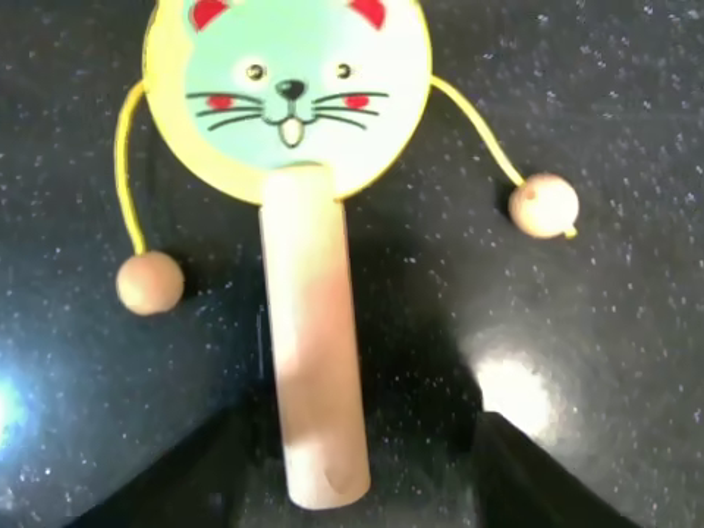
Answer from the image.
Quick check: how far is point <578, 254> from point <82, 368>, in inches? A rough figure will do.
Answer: about 4in
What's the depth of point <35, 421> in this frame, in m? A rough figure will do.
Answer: about 0.10m
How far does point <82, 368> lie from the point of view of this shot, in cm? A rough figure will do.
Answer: about 10cm
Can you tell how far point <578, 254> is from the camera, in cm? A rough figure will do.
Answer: about 10cm
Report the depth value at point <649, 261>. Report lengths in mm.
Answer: about 99mm
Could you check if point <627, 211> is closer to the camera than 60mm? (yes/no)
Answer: no
